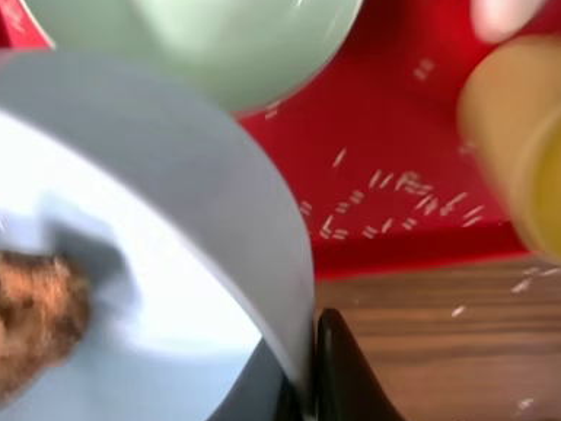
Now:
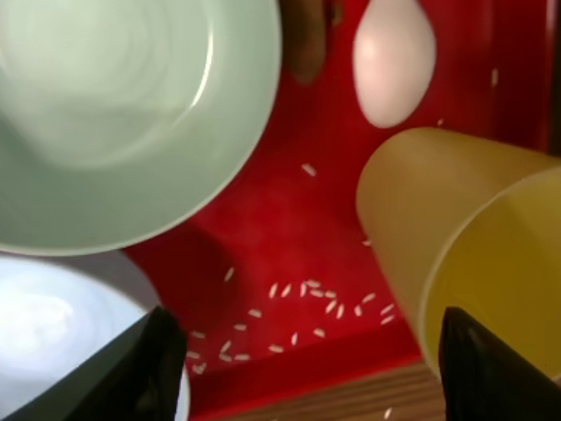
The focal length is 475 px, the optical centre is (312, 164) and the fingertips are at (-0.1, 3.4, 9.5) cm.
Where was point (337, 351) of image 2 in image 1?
[423, 242]
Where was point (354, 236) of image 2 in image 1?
[452, 141]
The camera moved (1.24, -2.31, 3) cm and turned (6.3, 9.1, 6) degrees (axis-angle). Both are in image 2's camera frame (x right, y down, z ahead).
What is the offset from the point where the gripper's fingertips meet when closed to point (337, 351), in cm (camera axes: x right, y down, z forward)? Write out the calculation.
Match in image 1: (423, 242)
Lens distortion: small
With the camera's turn undone = (423, 242) rotated by (-6.3, -9.1, -6) degrees = (358, 286)
Disparity in y = 286 − 351 = -65 px
Pixels from centre = 286 − 164 = 122 px
Depth = (focal length × move down − pixels from centre × move ahead) ÷ disparity = (475 × (-2.31) − 122 × 3) ÷ (-65) = (-1097.25 − 366) ÷ (-65) = -1463.25 ÷ (-65) = 22.5 cm
Right of the camera = (x − centre x) × depth ÷ focal length = (337 − 312) × 22.5 ÷ 475 = 1.2 cm
Down from the camera = (y − centre y) × depth ÷ focal length = (351 − 164) × 22.5 ÷ 475 = 8.9 cm
Offset = (right, down, depth) − fingertips = (1.2, 8.9, 22.5) − (-0.1, 3.4, 9.5) = (1.3, 5.5, 13.0) cm
Between the fingers? no
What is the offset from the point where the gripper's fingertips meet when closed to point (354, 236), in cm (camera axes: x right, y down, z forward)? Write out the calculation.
Match in image 1: (452, 141)
Lens distortion: small
With the camera's turn undone = (452, 141) rotated by (-6.3, -9.1, -6) degrees = (373, 183)
Disparity in y = 183 − 236 = -53 px
Pixels from centre = 183 − 164 = 19 px
Depth = (focal length × move down − pixels from centre × move ahead) ÷ disparity = (475 × (-2.31) − 19 × 3) ÷ (-53) = (-1097.25 − 57) ÷ (-53) = -1154.25 ÷ (-53) = 21.8 cm
Right of the camera = (x − centre x) × depth ÷ focal length = (354 − 312) × 21.8 ÷ 475 = 1.9 cm
Down from the camera = (y − centre y) × depth ÷ focal length = (236 − 164) × 21.8 ÷ 475 = 3.3 cm
Offset = (right, down, depth) − fingertips = (1.9, 3.3, 21.8) − (-0.1, 3.4, 9.5) = (2.0, -0.1, 12.3) cm
Between the fingers? no
